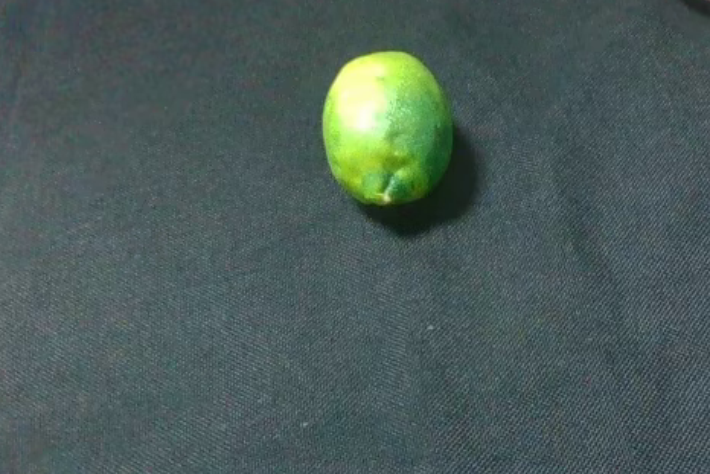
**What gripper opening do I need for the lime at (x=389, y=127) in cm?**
6.2

